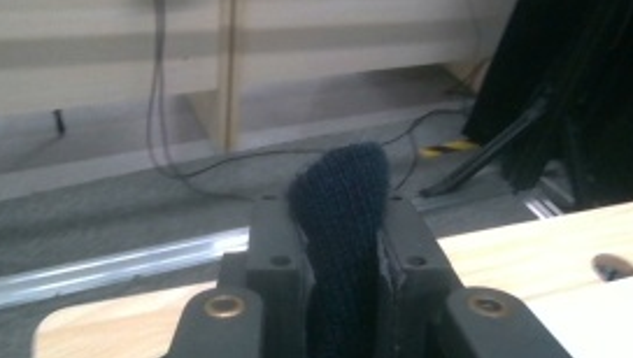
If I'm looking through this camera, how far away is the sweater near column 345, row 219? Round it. ~0.1 metres
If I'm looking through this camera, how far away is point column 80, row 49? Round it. ~1.2 metres
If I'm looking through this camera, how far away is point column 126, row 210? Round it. ~1.4 metres
